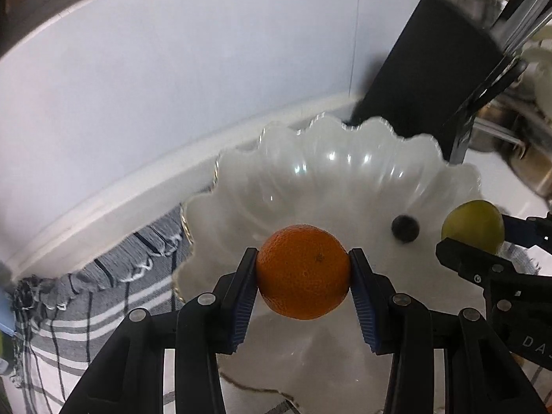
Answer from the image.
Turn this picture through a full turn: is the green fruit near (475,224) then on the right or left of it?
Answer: right
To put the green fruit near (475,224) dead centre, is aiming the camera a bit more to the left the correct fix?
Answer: no
